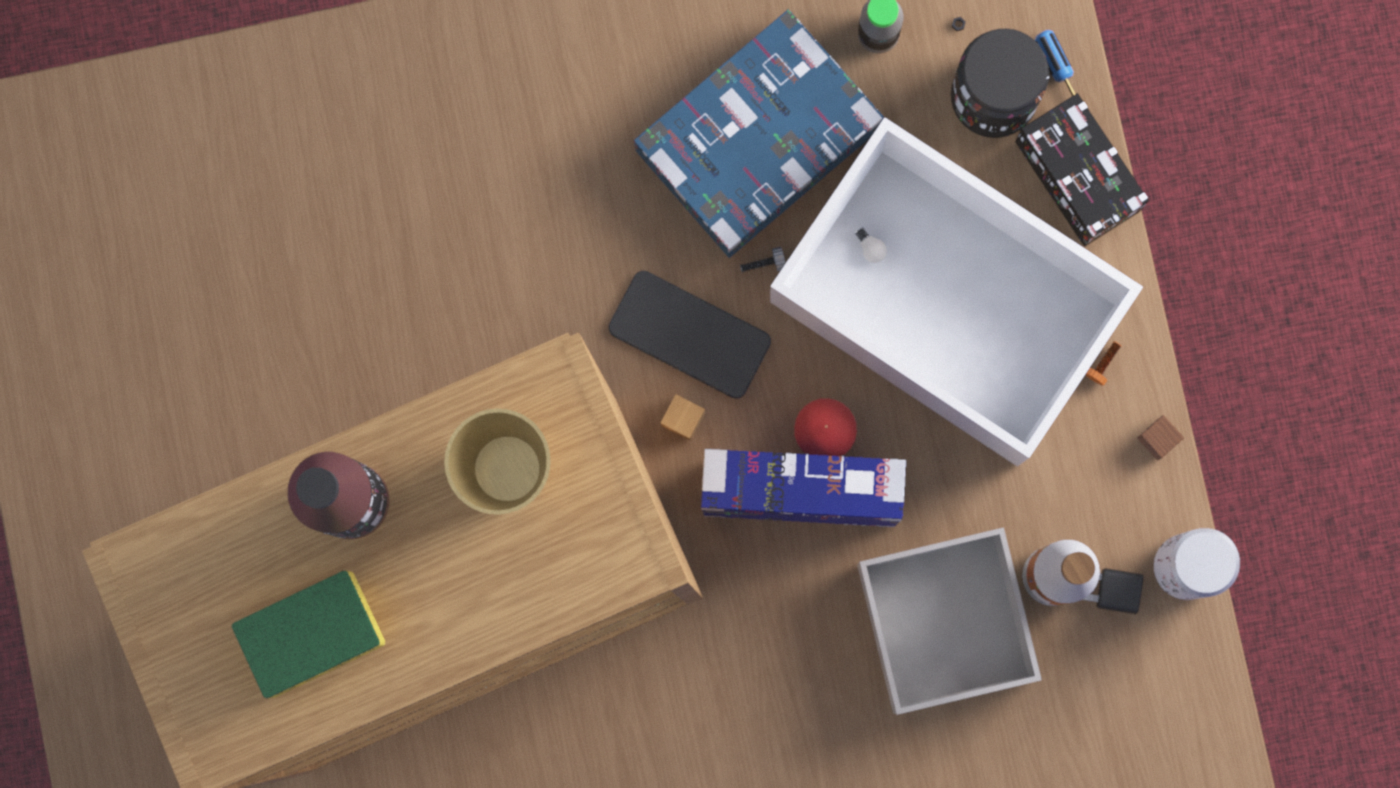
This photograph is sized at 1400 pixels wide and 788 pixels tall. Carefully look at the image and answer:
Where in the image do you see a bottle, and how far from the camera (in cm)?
[880,25], 271.3 cm

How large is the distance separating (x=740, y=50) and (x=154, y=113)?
608 mm

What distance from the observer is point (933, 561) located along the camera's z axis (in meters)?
2.753

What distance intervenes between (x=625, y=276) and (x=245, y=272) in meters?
0.389

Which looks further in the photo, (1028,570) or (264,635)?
(1028,570)

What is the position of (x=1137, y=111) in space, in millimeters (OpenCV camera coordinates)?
(577, -373, 3615)

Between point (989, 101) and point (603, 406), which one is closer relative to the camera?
point (603, 406)

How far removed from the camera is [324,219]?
110.37 inches

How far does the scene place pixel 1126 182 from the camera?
271.4cm

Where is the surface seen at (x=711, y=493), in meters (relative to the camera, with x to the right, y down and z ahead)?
(0.011, 0.095, 2.613)

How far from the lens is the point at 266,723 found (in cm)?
218.6

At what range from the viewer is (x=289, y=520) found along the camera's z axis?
2.202 meters

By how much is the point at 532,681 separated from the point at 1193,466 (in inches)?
27.53

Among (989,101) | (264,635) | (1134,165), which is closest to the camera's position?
(264,635)

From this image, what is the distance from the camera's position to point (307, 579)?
219.7 cm

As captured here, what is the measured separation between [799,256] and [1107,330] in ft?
1.006

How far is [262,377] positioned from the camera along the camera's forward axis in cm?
278.9

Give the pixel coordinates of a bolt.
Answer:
[1103, 365]

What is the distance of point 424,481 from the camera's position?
2.202 metres
